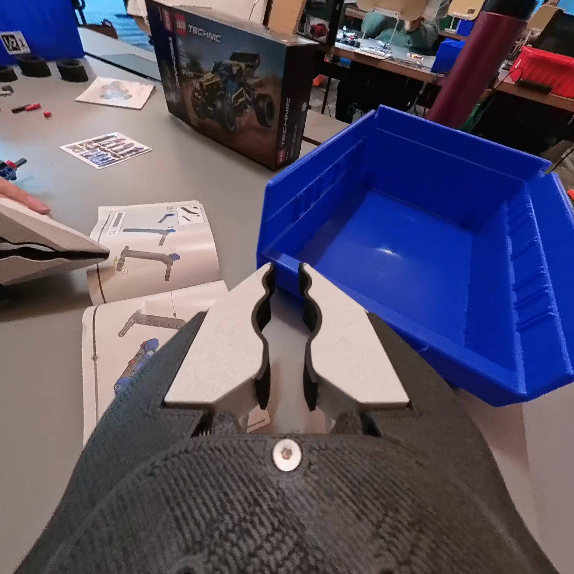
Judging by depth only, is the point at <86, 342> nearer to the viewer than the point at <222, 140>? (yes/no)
Yes.

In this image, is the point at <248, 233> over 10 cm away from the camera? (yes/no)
Yes.

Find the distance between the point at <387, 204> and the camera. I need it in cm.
36.0

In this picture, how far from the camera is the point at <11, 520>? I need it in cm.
12.1

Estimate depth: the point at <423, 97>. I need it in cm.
127.3

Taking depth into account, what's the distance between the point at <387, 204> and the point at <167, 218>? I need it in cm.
30.0

